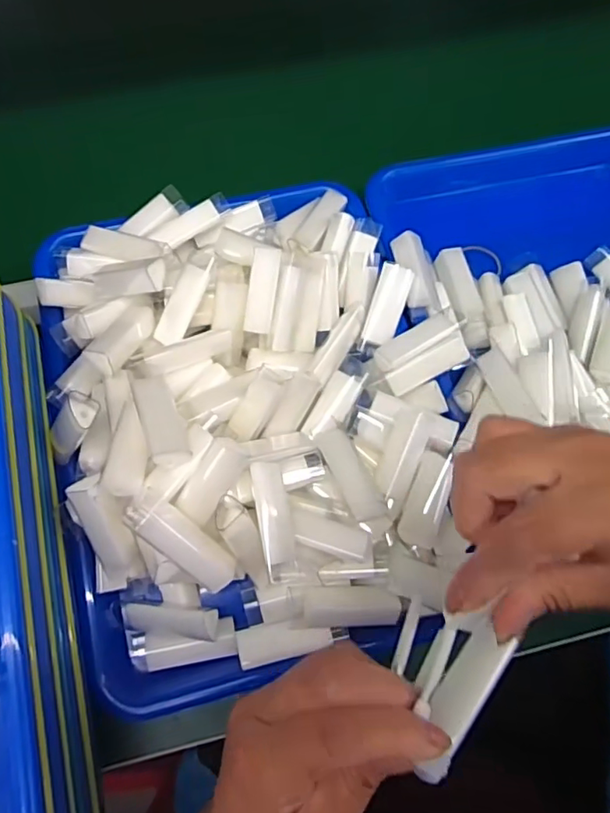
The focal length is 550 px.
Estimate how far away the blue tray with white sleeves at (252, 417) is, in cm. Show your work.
Opposite edges: (249, 200), (249, 689)
Physical size ≈ 30.9 cm
Size in the image = 689 − 200 = 489 px
Distance = focal length × physical size ÷ size in the image = 550 × 30.9 ÷ 489 = 34.8 cm
